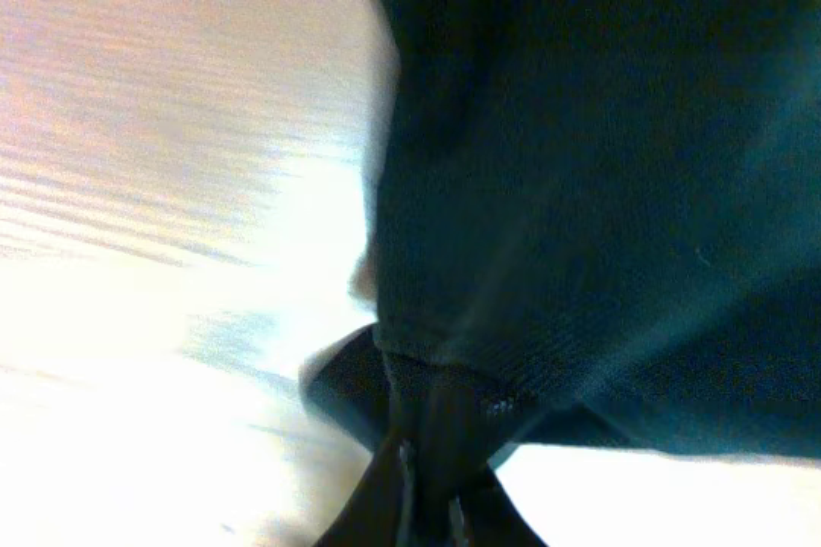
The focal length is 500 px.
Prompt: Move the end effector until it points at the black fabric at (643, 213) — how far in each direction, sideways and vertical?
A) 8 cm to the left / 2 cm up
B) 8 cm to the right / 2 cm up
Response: B) 8 cm to the right / 2 cm up

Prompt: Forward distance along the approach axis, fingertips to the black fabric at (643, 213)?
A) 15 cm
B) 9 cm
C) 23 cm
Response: B) 9 cm

